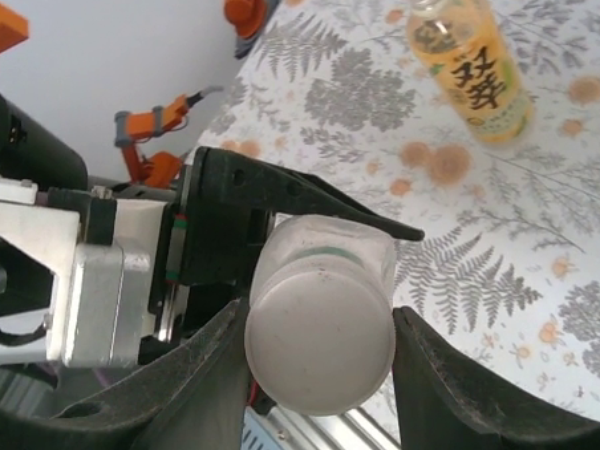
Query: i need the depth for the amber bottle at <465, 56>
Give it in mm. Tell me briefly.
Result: The distance between the lens and the amber bottle at <465, 56> is 377 mm.
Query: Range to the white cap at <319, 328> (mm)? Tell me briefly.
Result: The white cap at <319, 328> sits 130 mm from the camera.
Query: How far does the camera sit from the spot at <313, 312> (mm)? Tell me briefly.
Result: Seen from the camera, the spot at <313, 312> lies at a depth of 129 mm.
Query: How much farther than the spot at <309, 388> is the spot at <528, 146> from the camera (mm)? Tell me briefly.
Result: Measured from the camera, the spot at <528, 146> sits behind the spot at <309, 388> by 360 mm.
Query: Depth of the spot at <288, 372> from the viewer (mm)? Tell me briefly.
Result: Looking through the camera, the spot at <288, 372> is about 132 mm away.
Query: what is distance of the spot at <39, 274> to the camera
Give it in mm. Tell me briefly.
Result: The spot at <39, 274> appears at a camera distance of 280 mm.
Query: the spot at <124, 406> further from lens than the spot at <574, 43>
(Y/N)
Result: N.
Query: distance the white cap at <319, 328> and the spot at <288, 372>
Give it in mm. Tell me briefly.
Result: As the crow flies, the white cap at <319, 328> to the spot at <288, 372> is 14 mm.
